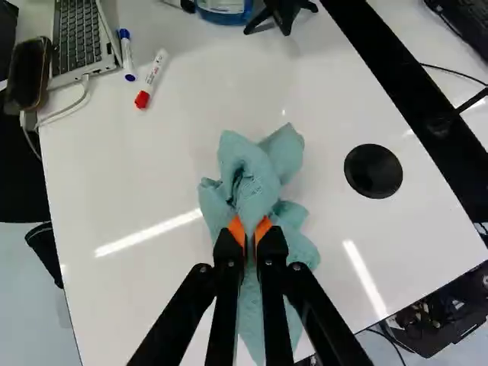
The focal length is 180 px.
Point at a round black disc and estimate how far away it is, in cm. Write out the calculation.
Pixel: (373, 171)
Opposite edges: (352, 150), (394, 192)
Apparent size = sqrt((394 - 352)^2 + (192 - 150)^2) = 59 px
True size ≈ 9.0 cm
Depth = focal length * true size / apparent size = 180 * 9.0 / 59 = 27.5 cm
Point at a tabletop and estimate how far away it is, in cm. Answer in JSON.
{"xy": [146, 184], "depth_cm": 29.5}
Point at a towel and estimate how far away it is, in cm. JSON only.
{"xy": [258, 178], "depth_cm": 15.2}
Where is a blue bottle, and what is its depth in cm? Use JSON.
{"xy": [225, 10], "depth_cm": 32.9}
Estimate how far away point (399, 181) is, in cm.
27.9
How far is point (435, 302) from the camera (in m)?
0.741
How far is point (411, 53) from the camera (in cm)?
32.6
